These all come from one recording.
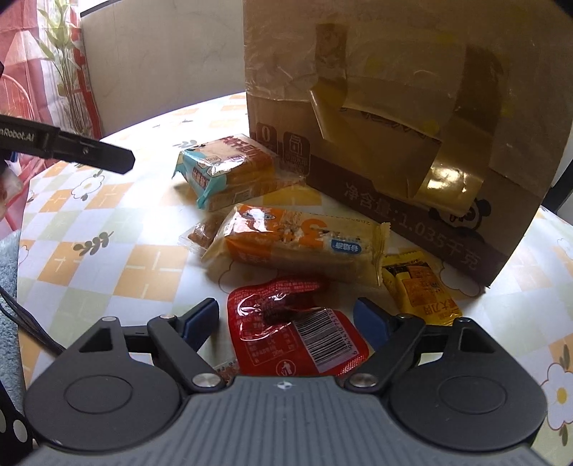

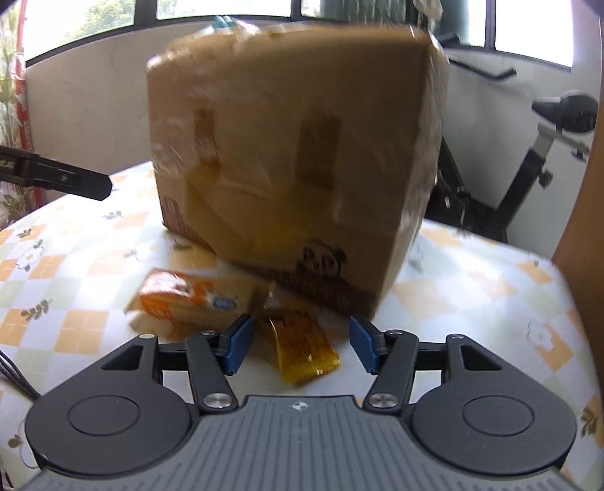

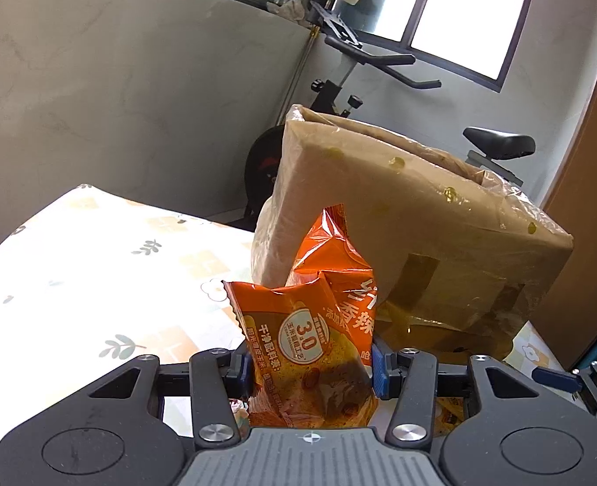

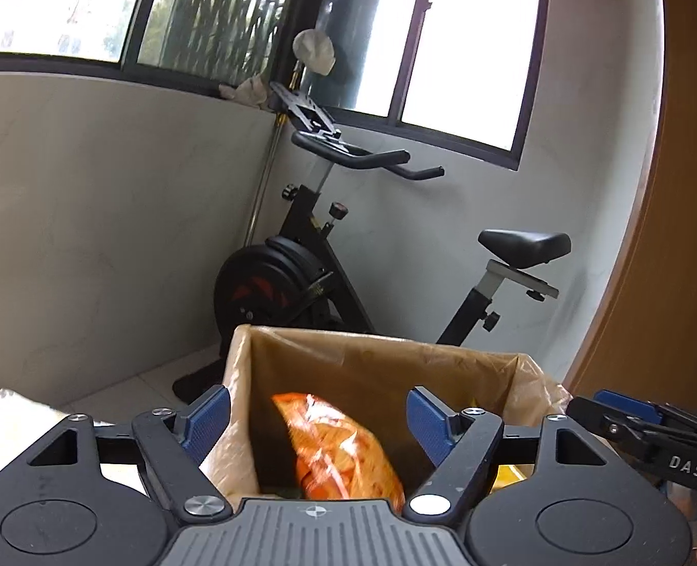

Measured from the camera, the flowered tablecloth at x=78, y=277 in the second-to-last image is 13.9 in away.
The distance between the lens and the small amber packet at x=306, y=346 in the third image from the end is 8.2 in.
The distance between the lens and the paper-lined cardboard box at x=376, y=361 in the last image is 13.4 in.
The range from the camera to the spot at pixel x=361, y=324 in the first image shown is 4.8 in.
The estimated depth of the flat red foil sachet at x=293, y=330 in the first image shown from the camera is 5.6 in.
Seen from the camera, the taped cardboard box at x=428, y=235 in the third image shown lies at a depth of 9.6 in.
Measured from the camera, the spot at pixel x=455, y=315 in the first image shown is 6.0 in away.
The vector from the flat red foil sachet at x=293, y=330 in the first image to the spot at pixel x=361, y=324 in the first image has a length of 1.6 in.
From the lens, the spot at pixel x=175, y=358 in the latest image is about 55.5 in away.
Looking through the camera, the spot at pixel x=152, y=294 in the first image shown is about 7.0 in away.
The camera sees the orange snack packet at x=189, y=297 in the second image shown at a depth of 8.6 in.
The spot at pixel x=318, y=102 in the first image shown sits 6.2 in from the camera.
